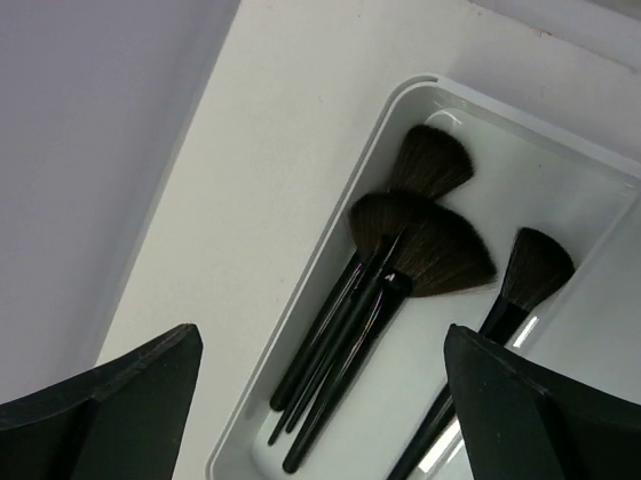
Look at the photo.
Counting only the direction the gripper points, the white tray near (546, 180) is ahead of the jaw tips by 3 inches.
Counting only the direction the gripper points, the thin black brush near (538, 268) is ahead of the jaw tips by 2 inches.
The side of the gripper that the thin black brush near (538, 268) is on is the right.
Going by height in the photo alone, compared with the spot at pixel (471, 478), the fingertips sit higher.
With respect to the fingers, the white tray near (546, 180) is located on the right.
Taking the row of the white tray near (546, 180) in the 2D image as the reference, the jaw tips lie below it.
